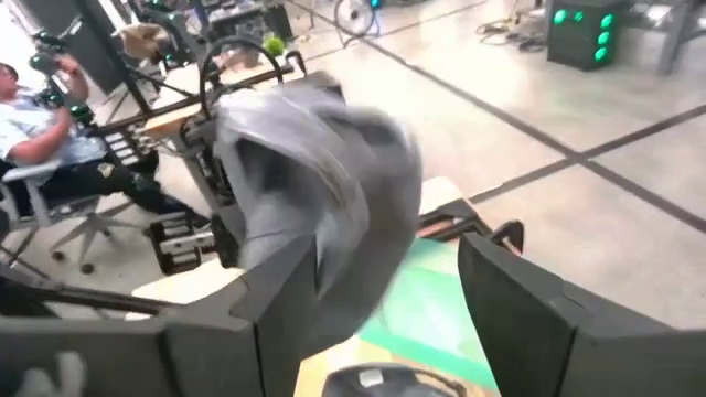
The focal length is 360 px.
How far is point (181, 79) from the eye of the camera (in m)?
1.885

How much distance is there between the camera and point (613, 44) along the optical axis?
2828mm

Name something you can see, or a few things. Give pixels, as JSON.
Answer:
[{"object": "hat", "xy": [320, 189]}]

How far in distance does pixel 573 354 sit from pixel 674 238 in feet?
6.656

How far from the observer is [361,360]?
54.6cm

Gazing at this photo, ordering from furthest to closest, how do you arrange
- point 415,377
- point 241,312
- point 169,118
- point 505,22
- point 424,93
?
1. point 505,22
2. point 424,93
3. point 169,118
4. point 415,377
5. point 241,312

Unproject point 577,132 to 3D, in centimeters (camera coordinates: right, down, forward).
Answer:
(146.0, -41.4, 231.4)

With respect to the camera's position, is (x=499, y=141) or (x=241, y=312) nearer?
(x=241, y=312)

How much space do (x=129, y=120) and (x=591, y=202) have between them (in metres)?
2.343

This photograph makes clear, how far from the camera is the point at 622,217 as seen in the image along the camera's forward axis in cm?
170.3

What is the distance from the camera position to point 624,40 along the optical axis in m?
2.940

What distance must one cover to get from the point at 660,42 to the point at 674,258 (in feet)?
7.409

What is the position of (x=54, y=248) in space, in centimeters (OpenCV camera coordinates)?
(-205.6, 35.9, 245.3)

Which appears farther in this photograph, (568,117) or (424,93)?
(424,93)

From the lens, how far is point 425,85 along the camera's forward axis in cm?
339.6

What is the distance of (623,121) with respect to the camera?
2296 millimetres

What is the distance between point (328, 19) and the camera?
4.884m

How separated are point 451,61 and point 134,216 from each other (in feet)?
10.536
